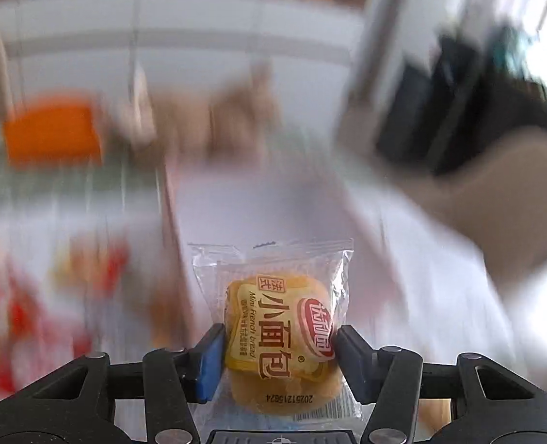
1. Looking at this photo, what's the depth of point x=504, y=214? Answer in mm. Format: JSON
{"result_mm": 928}
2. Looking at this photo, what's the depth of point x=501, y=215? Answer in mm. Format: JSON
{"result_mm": 936}
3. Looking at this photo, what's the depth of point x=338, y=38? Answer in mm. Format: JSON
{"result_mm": 1244}
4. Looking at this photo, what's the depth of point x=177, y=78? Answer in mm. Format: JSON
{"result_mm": 1186}
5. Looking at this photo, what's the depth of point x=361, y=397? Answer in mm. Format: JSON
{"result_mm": 92}
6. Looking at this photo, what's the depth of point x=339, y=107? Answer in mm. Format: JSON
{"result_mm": 1455}
